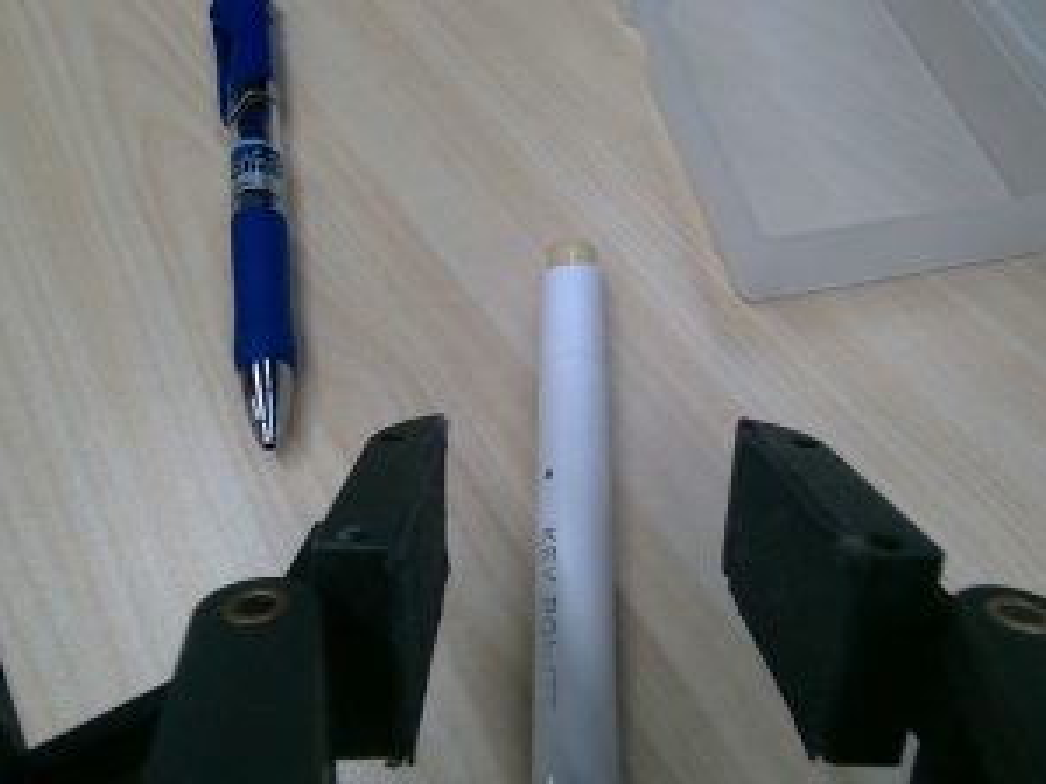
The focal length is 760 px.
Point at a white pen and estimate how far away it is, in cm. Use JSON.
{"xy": [571, 778], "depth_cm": 10.7}
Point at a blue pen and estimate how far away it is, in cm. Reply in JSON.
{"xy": [271, 365], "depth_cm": 14.3}
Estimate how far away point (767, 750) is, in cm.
11.7
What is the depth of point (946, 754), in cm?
6.5
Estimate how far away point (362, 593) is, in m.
0.071
